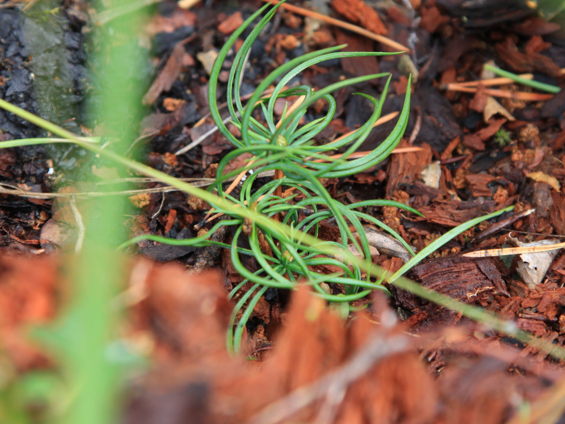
- the young conifer sprout located at (296, 182) → the dry grass blade located at (533, 247) length (cm): 6.0
- the young conifer sprout located at (296, 182) grip opening (cm): 5.7
- camera depth of the dry grass blade located at (533, 247) (cm): 14.2
